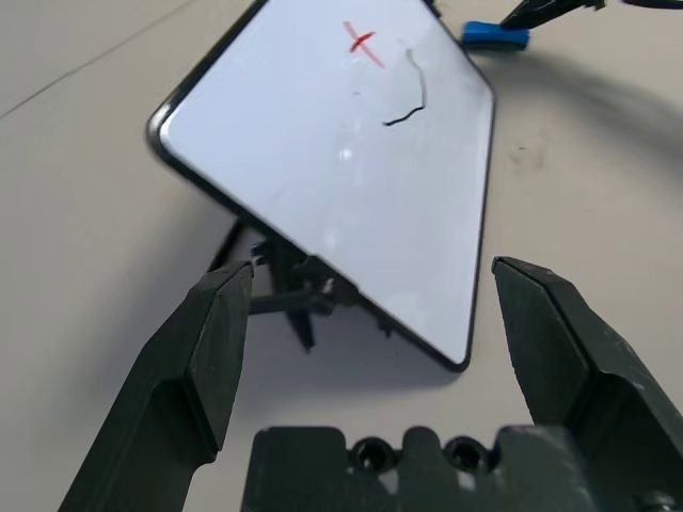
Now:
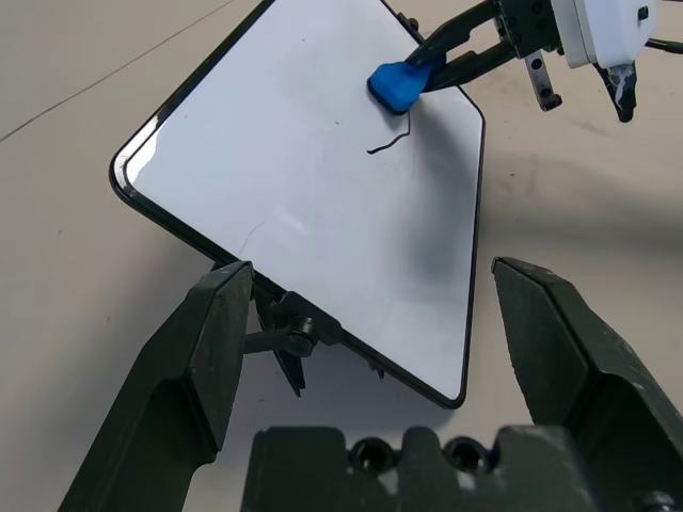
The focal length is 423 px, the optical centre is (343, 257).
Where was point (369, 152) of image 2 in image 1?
[386, 124]
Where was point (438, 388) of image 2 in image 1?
[443, 352]
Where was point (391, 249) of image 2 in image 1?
[402, 218]
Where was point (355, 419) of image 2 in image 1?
[366, 378]
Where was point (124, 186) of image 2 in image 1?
[158, 147]
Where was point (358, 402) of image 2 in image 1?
[368, 363]
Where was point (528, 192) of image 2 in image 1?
[537, 167]
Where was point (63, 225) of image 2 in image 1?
[83, 191]
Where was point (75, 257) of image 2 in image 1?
[96, 222]
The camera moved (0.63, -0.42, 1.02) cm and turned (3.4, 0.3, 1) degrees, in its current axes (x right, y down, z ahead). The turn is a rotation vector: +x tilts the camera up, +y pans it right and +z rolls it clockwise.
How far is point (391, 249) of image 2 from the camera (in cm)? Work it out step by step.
Same point in image 1: (402, 218)
Lens distortion: small
Corrected for the turn = (402, 218) rotated by (-3.4, -0.3, -1) degrees = (399, 242)
Disparity in x = 399 - 391 = 8 px, too small to triangulate
Depth by eye ≈ 24.6 cm
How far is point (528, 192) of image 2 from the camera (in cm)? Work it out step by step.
Same point in image 1: (537, 167)
Lens distortion: small
Corrected for the turn = (537, 167) rotated by (-3.4, -0.3, -1) degrees = (531, 190)
Disparity in x = 531 - 528 = 3 px, too small to triangulate
Depth by eye ≈ 35.1 cm
